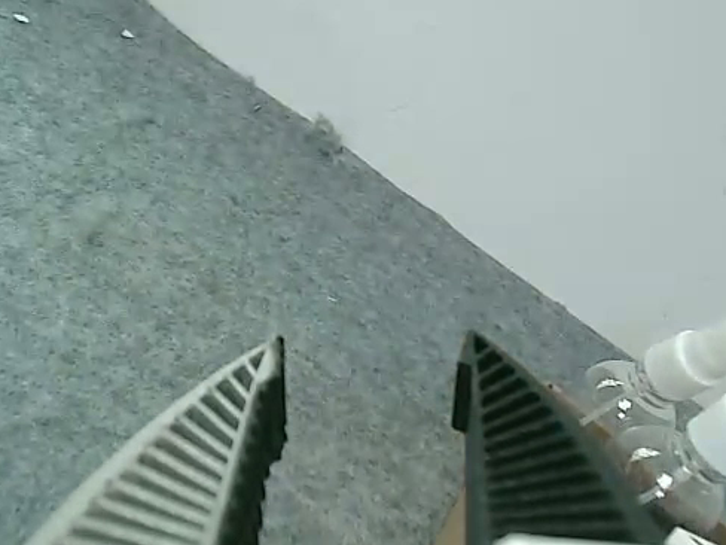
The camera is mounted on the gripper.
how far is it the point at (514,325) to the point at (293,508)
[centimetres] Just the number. 24.9
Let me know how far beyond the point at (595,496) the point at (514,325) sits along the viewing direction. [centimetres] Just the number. 41.2
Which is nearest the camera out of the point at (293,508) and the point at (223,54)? point at (293,508)
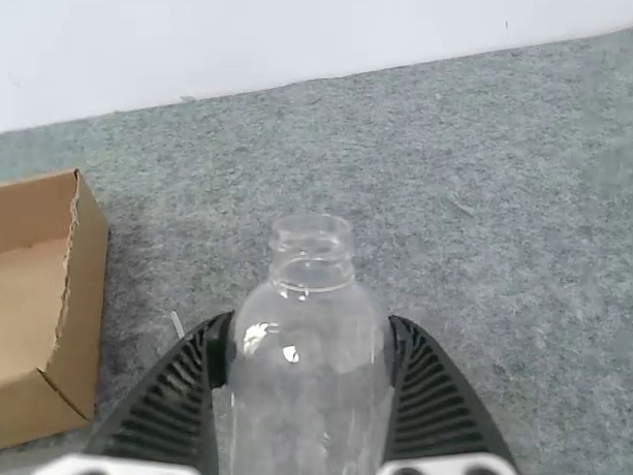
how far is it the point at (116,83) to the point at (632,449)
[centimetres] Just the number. 50.7
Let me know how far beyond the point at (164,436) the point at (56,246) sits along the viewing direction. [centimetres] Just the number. 27.8
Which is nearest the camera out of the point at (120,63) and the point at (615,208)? point at (615,208)
